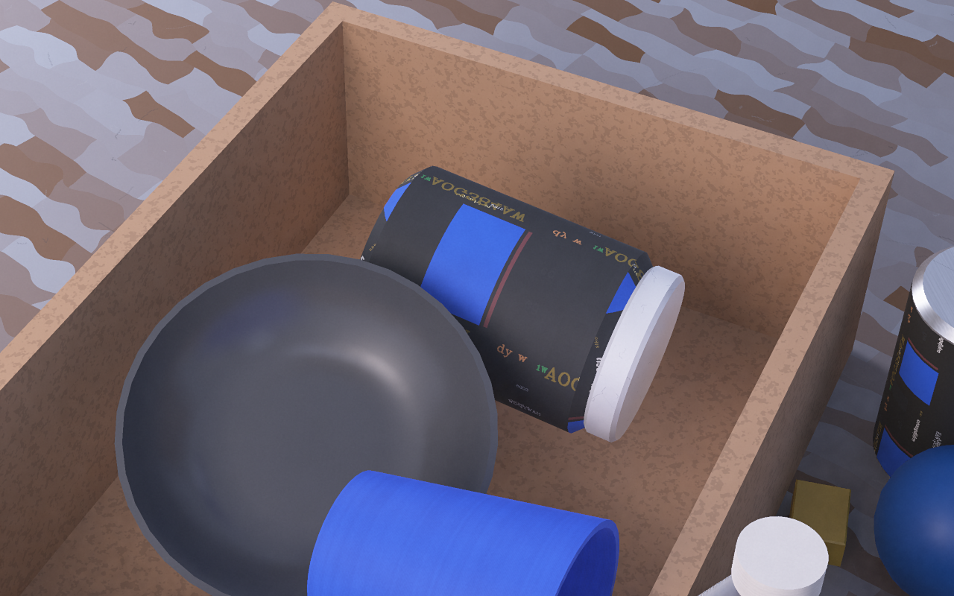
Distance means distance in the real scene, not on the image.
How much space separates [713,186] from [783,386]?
0.17 metres

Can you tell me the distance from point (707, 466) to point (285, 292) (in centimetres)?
23.3

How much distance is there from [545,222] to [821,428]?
0.657 feet

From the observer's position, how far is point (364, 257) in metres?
0.78

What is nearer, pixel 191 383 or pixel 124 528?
pixel 191 383

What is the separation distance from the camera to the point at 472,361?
737mm

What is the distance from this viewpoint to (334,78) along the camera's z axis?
0.93 m

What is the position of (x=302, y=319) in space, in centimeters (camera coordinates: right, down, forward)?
(-7.4, 0.9, 76.3)

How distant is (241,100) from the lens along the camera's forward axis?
2.850ft

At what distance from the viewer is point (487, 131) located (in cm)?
92.2

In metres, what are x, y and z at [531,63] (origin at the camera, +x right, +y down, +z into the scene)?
(0.027, -0.117, 0.895)

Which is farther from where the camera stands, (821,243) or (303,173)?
(303,173)

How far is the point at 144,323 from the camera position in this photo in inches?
32.48

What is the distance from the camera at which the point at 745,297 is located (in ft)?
3.00

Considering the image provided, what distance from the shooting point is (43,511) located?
79.4 cm

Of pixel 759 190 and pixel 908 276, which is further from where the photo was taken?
pixel 908 276

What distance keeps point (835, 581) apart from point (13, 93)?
56.1cm

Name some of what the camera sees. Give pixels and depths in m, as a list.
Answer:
- jar [534,298]: 0.755 m
